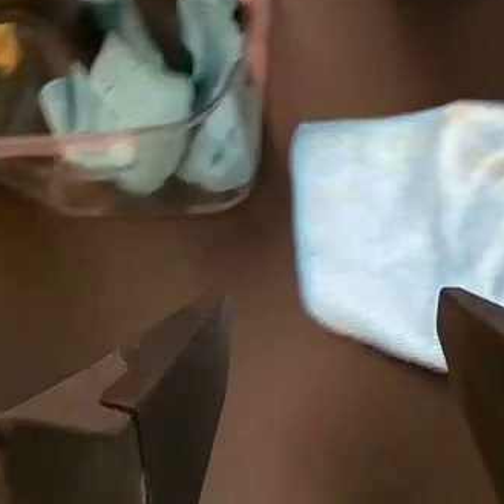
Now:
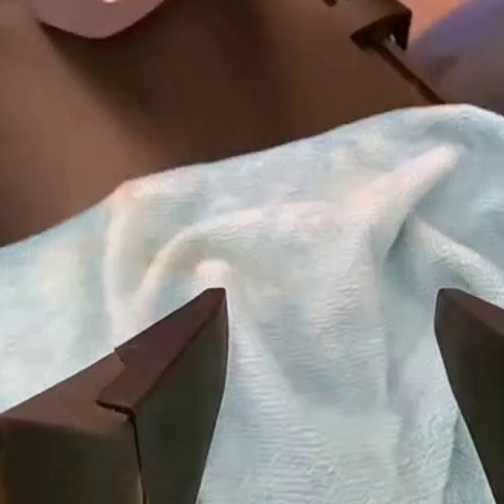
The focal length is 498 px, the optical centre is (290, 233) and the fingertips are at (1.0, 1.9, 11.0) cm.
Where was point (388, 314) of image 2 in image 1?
out of view
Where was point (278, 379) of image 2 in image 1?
out of view
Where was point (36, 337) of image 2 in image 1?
[370, 188]
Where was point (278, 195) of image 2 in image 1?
out of view
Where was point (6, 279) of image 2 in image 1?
[354, 142]
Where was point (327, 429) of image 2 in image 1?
out of view
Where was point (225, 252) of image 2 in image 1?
out of view
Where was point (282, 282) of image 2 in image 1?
out of view
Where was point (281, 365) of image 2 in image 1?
out of view
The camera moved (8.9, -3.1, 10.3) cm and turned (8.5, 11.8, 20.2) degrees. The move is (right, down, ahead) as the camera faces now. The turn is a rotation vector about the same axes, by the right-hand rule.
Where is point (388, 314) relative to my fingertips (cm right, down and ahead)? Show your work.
Match in image 1: out of view, so can't triangulate
Depth by eye ~ 18.1 cm
Right of the camera = (x - centre x) * depth / focal length = (388 - 290) * 18.1 / 498 = 3.6 cm
Down from the camera = (y - centre y) * depth / focal length = (314 - 233) * 18.1 / 498 = 2.9 cm
From the fingertips = (right, down, depth) - fingertips = (3.6, 2.9, 18.1) - (1.0, 1.9, 11.0) = (2.6, 1.0, 7.1) cm
Between the fingers? no
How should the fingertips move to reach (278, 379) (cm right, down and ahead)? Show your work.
Match in image 1: out of view, so can't triangulate
Depth by eye ~ 15.9 cm
Right of the camera = (x - centre x) * depth / focal length = (278 - 290) * 15.9 / 498 = -0.4 cm
Down from the camera = (y - centre y) * depth / focal length = (379 - 233) * 15.9 / 498 = 4.7 cm
From the fingertips = (right, down, depth) - fingertips = (-0.4, 4.7, 15.9) - (1.0, 1.9, 11.0) = (-1.4, 2.8, 4.9) cm
Between the fingers? no
